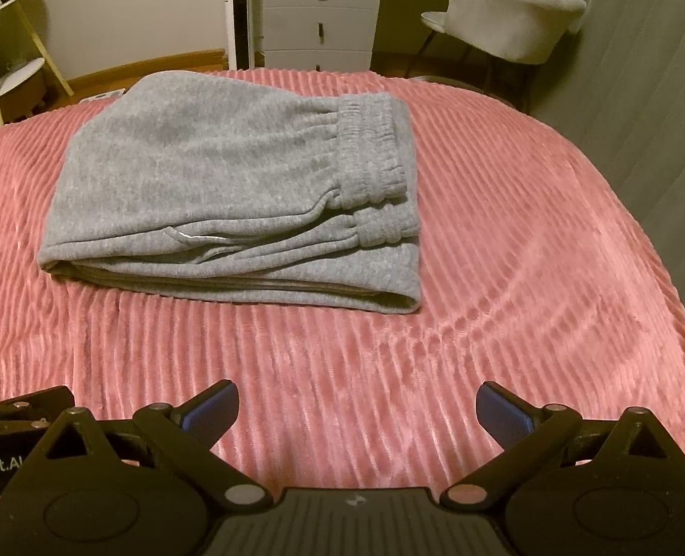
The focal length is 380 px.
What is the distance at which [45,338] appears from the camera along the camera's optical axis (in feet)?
0.819

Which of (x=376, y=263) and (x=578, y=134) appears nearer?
(x=376, y=263)

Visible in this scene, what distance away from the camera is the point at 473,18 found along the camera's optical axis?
1.014m

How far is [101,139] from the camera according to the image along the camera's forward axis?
0.902ft

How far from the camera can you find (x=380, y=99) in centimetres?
32.9

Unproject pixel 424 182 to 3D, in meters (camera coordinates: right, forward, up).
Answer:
(0.086, 0.390, 0.102)

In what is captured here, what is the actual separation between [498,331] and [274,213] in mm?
200

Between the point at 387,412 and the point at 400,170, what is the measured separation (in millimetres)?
174

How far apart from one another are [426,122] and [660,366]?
0.404 m

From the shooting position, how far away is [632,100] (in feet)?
2.925

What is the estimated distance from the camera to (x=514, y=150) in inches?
17.89

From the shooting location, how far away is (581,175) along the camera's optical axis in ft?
1.513

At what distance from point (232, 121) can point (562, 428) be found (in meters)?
0.377

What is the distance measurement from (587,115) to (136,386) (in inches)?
61.01

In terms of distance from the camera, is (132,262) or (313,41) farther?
(313,41)

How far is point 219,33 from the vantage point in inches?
59.21

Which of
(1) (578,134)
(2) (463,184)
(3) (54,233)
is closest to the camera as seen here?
(3) (54,233)

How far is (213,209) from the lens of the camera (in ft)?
0.847

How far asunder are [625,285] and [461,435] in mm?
267

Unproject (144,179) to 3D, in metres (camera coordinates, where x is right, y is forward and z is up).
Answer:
(-0.160, 0.272, 0.080)

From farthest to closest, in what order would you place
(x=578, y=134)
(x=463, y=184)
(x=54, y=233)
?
(x=578, y=134)
(x=463, y=184)
(x=54, y=233)

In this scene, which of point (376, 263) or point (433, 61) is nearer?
point (376, 263)

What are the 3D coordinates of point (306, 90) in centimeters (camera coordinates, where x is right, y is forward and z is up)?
(-5.0, 46.7, 25.0)
